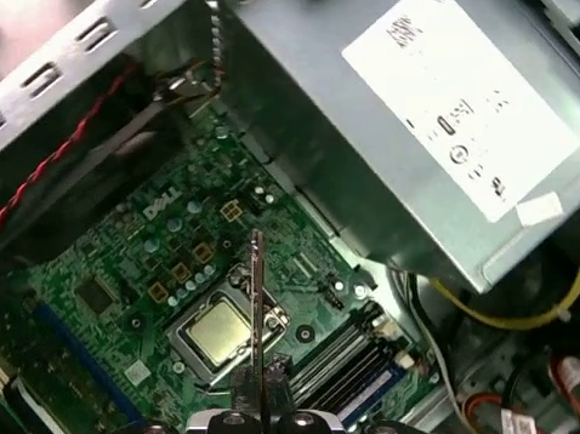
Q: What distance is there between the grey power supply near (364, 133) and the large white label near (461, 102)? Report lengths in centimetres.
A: Approximately 3.6 centimeters.
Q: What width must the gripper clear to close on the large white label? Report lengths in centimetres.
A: Approximately 4.3 centimeters.
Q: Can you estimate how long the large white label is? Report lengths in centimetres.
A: Approximately 7.8 centimeters.
